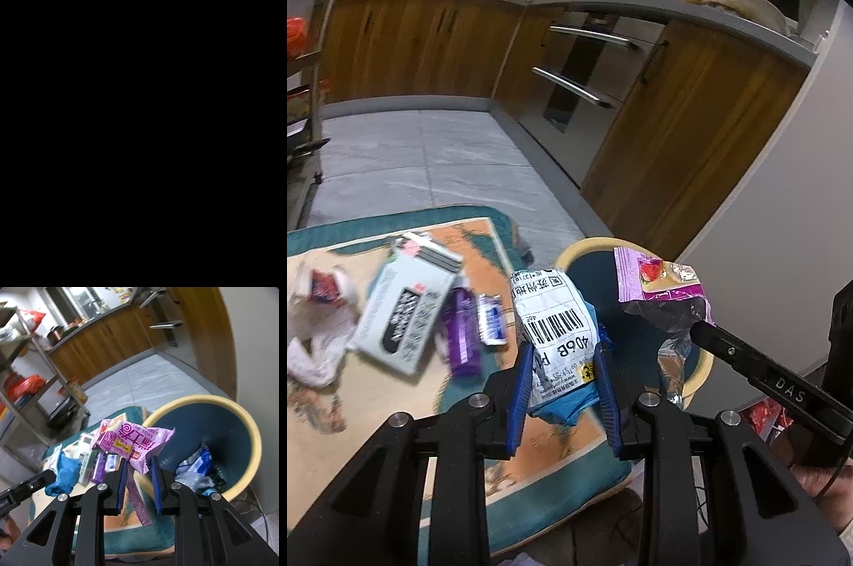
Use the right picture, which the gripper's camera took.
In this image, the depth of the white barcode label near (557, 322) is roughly 123 millimetres.
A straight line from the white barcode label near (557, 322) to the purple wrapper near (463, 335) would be 144 millimetres long.
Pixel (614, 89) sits 617 millimetres from the camera.
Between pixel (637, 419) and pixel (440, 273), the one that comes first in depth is pixel (637, 419).
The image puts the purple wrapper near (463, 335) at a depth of 230 millimetres.
